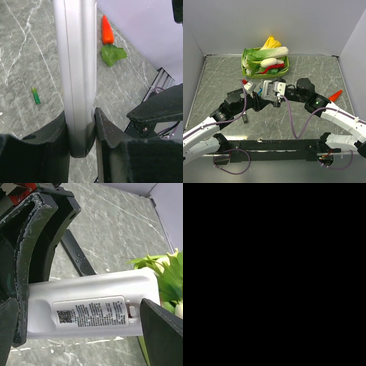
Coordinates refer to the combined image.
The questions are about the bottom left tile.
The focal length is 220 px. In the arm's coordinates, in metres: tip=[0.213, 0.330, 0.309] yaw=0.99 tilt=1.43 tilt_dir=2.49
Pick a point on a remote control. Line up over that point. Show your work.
Remote control: pixel (92, 310)
Where the gripper would land: (64, 316)
Gap right in the image ≈ 0.016 m
Gap up in the image ≈ 0.002 m
Image right, in the arm's axes = (cos(yaw), sin(yaw)) = (cos(0.99), sin(0.99)) = (0.549, 0.836)
Image up, in the arm's axes = (-sin(yaw), cos(yaw)) = (-0.836, 0.549)
Move = gap right × image right + gap up × image up = 0.016 × (0.549, 0.836) + 0.002 × (-0.836, 0.549) = (0.007, 0.014) m
Goal = tip + move = (0.213, 0.330) + (0.007, 0.014) = (0.220, 0.344) m
Length of the move = √(0.007² + 0.014²) = 0.016 m
Lined up before the move (within 0.02 m)? 0.016 < 0.02, so yes
